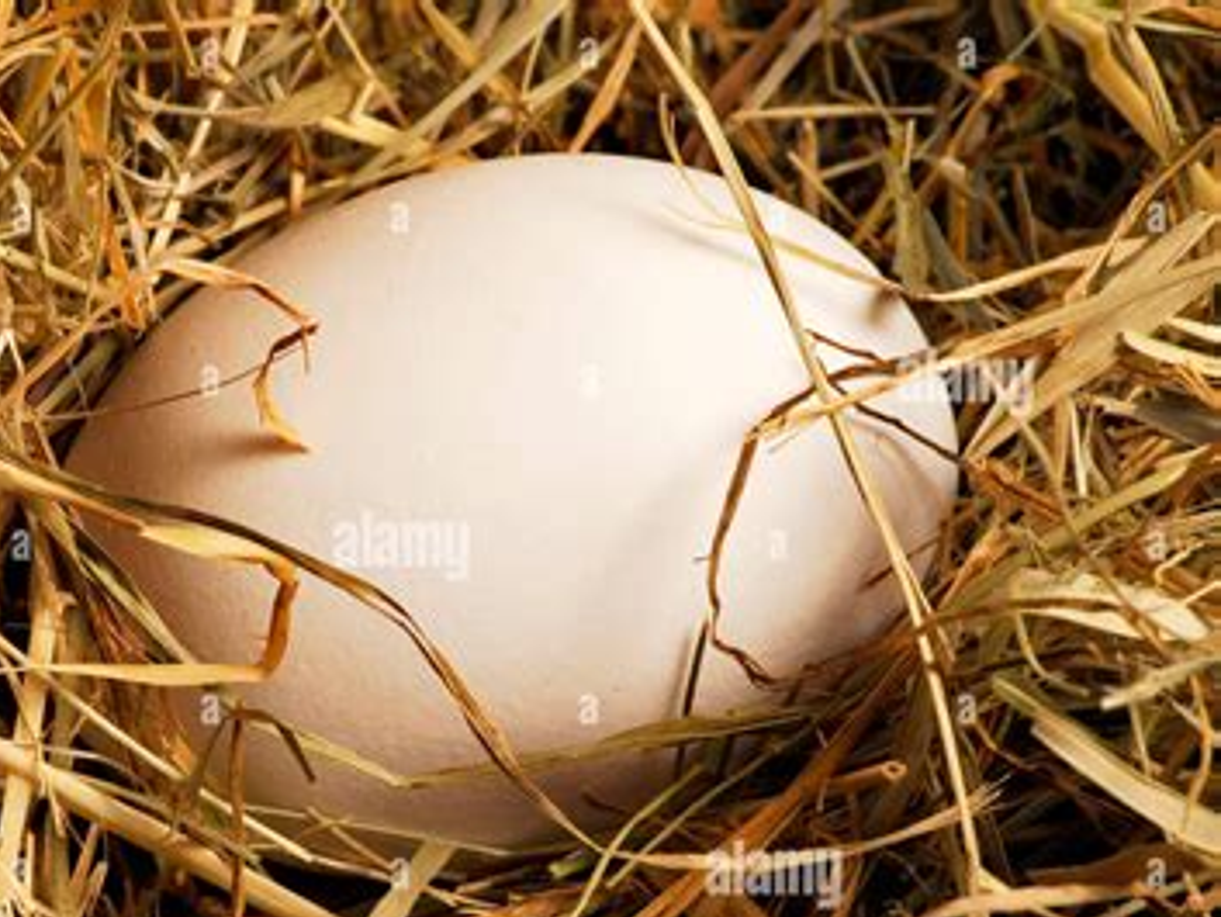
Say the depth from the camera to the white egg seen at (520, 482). About 25.0 centimetres
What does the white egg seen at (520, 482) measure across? About 4.2 centimetres
